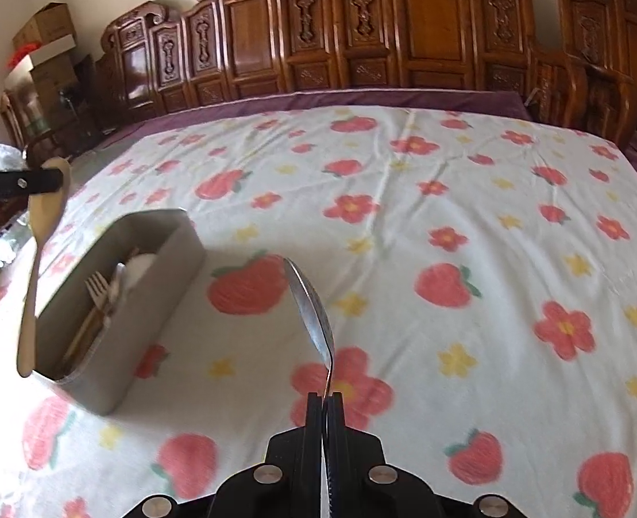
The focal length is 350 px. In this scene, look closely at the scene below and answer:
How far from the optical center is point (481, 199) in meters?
0.362

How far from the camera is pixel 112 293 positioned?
31.3cm

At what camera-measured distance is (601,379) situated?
18.4 cm

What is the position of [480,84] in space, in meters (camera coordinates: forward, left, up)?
(1.029, -0.544, 0.627)

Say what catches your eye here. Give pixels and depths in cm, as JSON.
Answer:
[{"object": "glossy metal spoon", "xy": [311, 306], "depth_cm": 14.2}, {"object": "matt grey tray", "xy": [165, 286], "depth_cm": 29.8}, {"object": "matt cream wooden-looking spoon", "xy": [38, 250], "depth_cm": 19.9}]

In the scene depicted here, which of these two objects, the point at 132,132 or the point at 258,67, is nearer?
the point at 258,67

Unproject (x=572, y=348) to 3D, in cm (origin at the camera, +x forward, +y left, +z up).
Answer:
(20.9, -19.1, -5.8)

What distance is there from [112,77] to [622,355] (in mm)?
2228

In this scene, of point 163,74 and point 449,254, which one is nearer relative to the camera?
point 449,254

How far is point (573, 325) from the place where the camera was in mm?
224

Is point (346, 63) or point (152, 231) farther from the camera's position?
point (346, 63)

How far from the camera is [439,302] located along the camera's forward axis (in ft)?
0.868

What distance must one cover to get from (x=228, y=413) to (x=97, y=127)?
206.7 centimetres

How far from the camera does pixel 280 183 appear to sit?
453mm

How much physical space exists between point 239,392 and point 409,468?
0.128 metres

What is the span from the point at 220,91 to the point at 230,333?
1.435 meters

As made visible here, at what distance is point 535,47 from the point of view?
0.823m

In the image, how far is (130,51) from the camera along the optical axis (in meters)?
1.436
